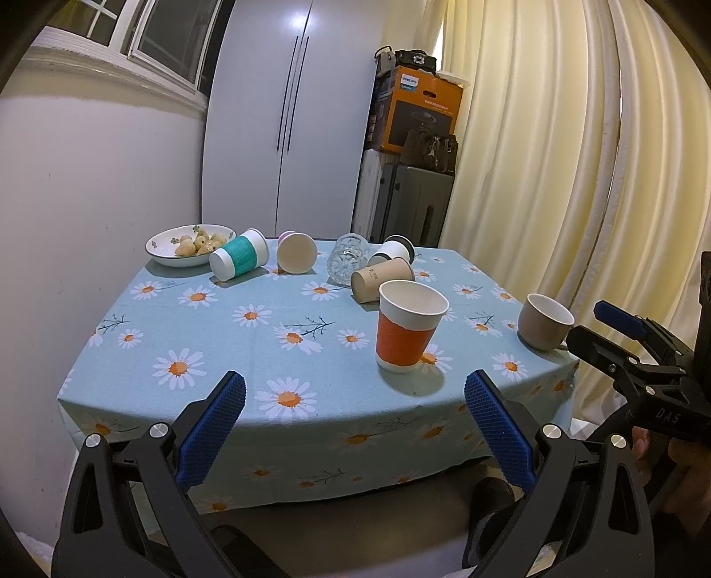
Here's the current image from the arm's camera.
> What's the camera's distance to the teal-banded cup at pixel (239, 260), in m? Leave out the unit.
0.427
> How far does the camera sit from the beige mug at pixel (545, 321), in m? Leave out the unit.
0.360
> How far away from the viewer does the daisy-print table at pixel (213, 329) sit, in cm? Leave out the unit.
32.6
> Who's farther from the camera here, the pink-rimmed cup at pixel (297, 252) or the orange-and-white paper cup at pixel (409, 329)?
pink-rimmed cup
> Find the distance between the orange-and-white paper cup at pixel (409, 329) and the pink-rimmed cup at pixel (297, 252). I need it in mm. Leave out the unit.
287
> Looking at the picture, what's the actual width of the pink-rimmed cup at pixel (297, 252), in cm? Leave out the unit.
7.6
